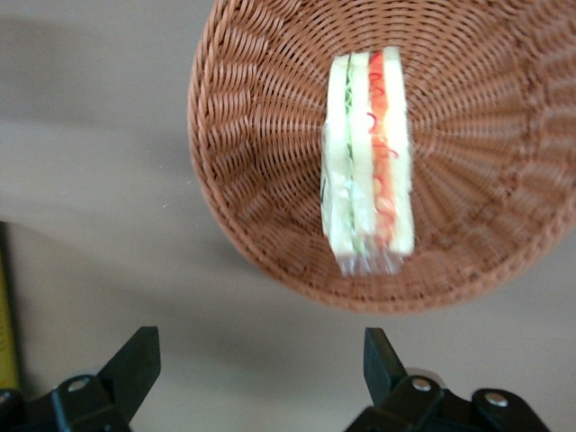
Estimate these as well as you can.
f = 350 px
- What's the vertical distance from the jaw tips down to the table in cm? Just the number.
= 17.5
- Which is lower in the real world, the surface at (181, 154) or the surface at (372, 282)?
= surface at (181, 154)
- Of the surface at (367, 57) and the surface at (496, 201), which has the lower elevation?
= surface at (496, 201)
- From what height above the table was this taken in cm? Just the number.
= 30.9
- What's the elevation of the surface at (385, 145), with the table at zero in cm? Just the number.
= 9.2
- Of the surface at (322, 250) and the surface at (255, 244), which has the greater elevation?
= surface at (255, 244)
